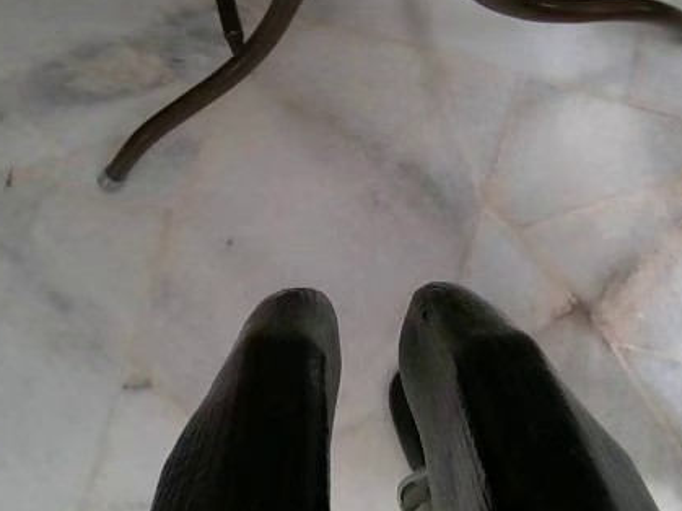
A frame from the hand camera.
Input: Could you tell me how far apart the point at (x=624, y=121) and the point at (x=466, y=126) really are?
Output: 161mm
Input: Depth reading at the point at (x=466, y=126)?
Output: 703mm
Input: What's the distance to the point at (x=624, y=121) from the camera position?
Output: 691mm
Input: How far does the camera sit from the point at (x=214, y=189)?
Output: 722mm
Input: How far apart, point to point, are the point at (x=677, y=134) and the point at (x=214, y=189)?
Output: 490mm
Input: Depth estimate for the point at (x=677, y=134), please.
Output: 685mm
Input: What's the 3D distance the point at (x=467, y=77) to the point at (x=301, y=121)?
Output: 184mm
